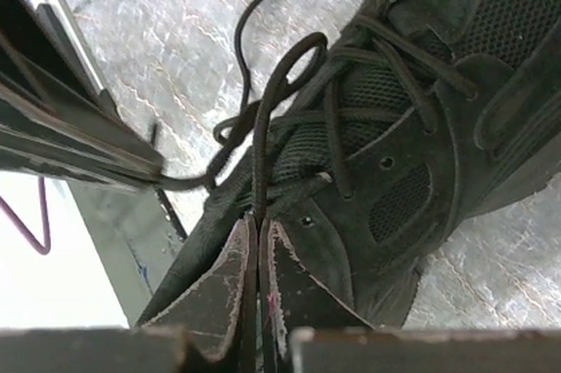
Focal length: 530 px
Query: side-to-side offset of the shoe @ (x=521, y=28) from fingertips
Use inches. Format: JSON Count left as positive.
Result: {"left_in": -2.9}
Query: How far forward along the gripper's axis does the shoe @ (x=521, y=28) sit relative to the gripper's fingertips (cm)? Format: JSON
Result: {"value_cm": 4.1}
